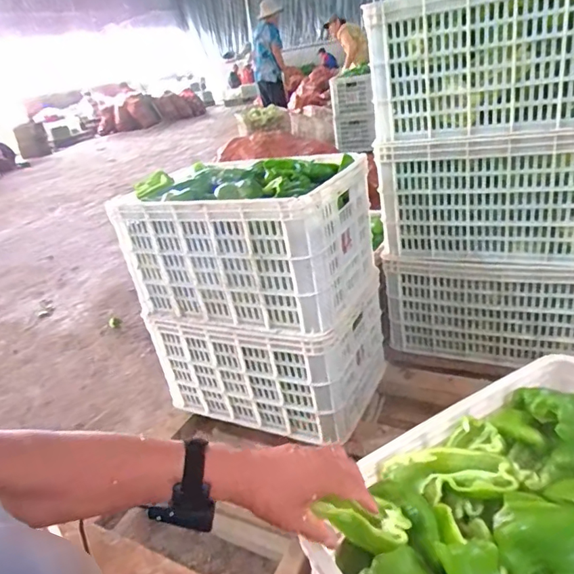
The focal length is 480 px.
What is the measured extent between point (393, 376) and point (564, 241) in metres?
0.529

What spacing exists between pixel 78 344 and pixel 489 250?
5.652 feet

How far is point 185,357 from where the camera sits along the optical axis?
1.185 m

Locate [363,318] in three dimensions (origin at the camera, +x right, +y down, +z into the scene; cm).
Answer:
(17.9, 7.4, 112.0)

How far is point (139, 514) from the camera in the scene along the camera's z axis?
1.122 m

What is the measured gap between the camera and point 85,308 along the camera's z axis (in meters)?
2.360

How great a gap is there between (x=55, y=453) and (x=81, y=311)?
6.835 ft

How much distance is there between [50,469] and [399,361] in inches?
43.87

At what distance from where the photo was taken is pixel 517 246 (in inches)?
41.87

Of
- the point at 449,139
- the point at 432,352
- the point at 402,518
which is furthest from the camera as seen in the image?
the point at 432,352

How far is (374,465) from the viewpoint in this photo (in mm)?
642

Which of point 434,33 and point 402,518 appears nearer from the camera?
point 402,518

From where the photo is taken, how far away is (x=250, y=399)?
3.717 ft

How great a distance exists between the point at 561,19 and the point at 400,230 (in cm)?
51.9

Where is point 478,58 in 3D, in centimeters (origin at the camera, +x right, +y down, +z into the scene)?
(37.1, -44.4, 92.6)

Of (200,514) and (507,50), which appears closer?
(200,514)

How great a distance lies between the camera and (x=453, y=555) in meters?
0.469

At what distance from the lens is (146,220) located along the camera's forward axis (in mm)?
1023

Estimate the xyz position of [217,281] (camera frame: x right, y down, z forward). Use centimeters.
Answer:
(-14.8, -1.1, 102.0)

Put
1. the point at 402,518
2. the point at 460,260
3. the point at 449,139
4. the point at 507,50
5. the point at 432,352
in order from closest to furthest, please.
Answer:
the point at 402,518 → the point at 507,50 → the point at 449,139 → the point at 460,260 → the point at 432,352

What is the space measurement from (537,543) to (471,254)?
0.742 m

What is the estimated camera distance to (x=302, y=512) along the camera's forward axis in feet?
1.661

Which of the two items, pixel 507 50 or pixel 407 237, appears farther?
pixel 407 237
